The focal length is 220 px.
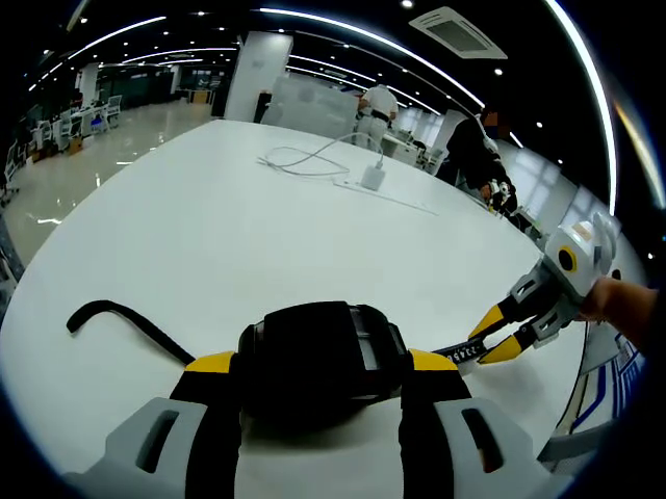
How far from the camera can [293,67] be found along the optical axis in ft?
14.71

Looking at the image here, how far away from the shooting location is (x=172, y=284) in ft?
0.52

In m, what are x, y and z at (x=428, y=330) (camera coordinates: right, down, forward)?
(0.109, 0.083, 0.210)

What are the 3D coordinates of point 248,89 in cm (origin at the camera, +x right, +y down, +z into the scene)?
(-149.9, -310.1, 315.4)

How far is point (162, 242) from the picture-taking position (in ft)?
0.62

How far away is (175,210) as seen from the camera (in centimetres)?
23.3

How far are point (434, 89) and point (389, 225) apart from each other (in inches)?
245.41

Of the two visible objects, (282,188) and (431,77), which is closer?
(282,188)

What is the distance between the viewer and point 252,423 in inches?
4.00

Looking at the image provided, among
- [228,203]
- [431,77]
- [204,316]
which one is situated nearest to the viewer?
[204,316]

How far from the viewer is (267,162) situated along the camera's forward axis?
43.6cm

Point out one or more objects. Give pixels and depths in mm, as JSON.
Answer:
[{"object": "black tape measure case", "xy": [323, 344], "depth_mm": 79}]

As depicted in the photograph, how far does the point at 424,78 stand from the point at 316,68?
298.4cm

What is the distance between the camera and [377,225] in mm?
359

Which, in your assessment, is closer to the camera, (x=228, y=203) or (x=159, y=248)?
(x=159, y=248)

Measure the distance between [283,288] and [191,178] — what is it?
266mm

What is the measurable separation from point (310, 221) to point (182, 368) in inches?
9.42

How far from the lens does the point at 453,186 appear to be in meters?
1.13
